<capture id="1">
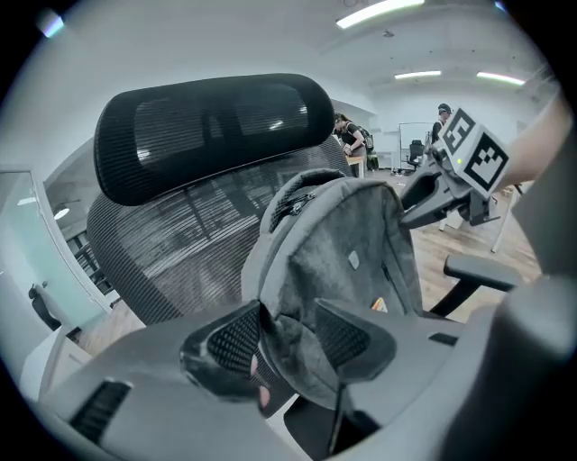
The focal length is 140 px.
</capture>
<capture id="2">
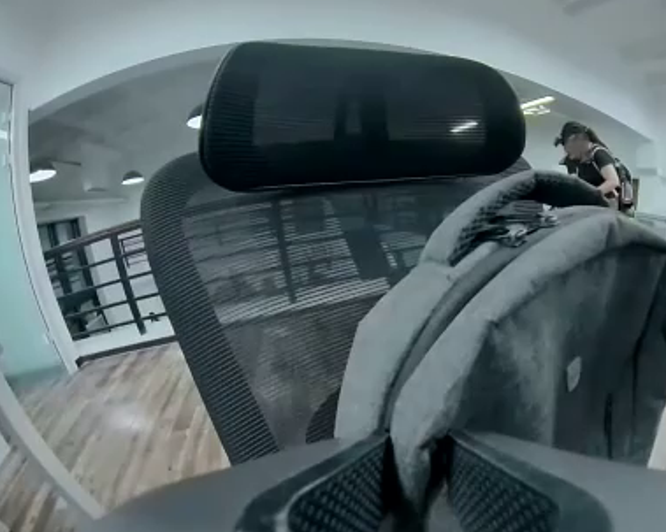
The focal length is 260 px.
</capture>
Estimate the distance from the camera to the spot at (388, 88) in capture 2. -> I'd estimate 26.5cm.
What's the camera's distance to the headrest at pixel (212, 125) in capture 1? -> 13.2cm or so.
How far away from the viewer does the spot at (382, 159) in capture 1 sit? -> Roughly 398.3cm from the viewpoint.
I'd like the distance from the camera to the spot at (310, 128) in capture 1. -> Roughly 20.7cm from the viewpoint.
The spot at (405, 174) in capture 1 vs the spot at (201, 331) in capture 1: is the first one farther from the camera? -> yes
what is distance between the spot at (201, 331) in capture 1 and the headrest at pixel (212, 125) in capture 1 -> It's about 20.8cm.
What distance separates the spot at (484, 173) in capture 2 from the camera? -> The camera is 30.1cm from the spot at (484, 173) in capture 2.
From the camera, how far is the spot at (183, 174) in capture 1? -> Roughly 13.5cm.
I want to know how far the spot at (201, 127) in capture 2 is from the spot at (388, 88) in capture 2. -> Estimated: 18.9cm.
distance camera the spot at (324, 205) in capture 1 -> It's 12.7cm away.
